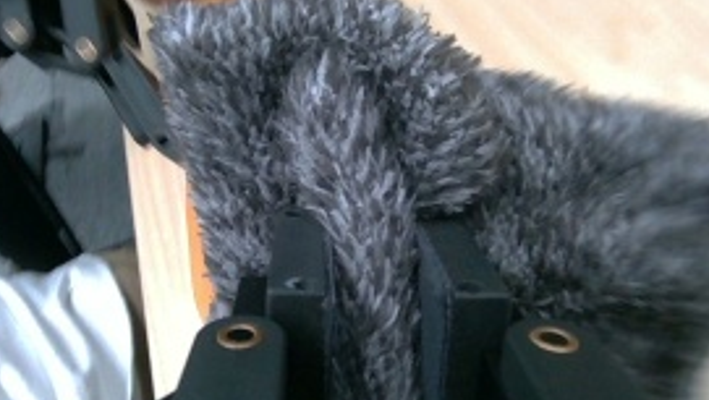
What is the depth value of the spot at column 401, row 273?
Options: 8.5 cm | 4.3 cm
=> 8.5 cm
What is the depth value of the spot at column 307, row 22?
Options: 15.0 cm | 8.7 cm
=> 8.7 cm
What is the depth value of the spot at column 40, row 226?
Options: 49.1 cm | 31.1 cm
=> 49.1 cm
What is the depth value of the spot at column 270, row 312?
Options: 7.3 cm | 15.7 cm
=> 7.3 cm
What is the depth value of the spot at column 448, row 24?
Options: 29.4 cm | 17.3 cm
=> 29.4 cm
What is the depth value of the spot at column 317, row 103?
Options: 8.6 cm | 5.5 cm | 13.4 cm | 20.8 cm
=> 8.6 cm
Give the depth of the spot at column 166, row 200 relative to the camera.
Options: 27.2 cm | 7.2 cm | 14.0 cm
=> 27.2 cm
Could you work out the distance between the spot at column 307, row 22 and the spot at column 317, row 103?
=> 1.3 cm
